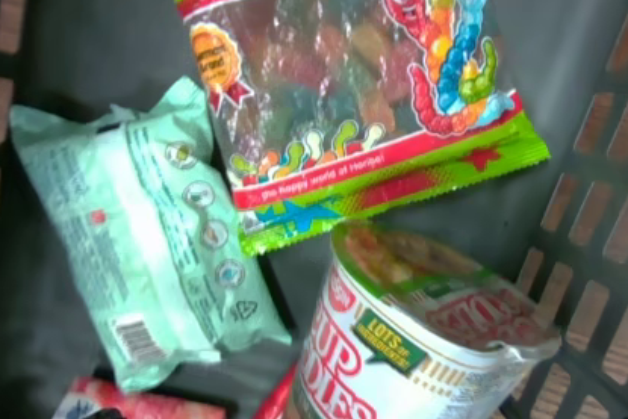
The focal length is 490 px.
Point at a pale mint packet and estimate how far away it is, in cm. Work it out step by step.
Position in the image: (136, 198)
Edges: (107, 115), (194, 360)
Size in the image = sqrt((194 - 107)^2 + (360 - 115)^2) = 260 px
Physical size ≈ 11.4 cm
Depth = focal length * physical size / size in the image = 490 * 11.4 / 260 = 21.5 cm
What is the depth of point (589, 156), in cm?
20.6
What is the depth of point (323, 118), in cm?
19.8
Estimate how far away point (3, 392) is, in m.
0.239
